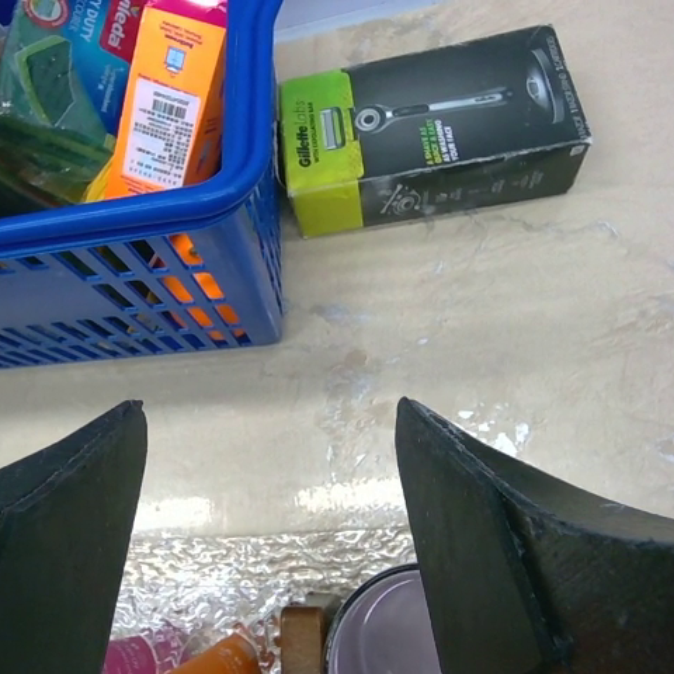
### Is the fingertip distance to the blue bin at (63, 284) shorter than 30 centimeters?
Yes.

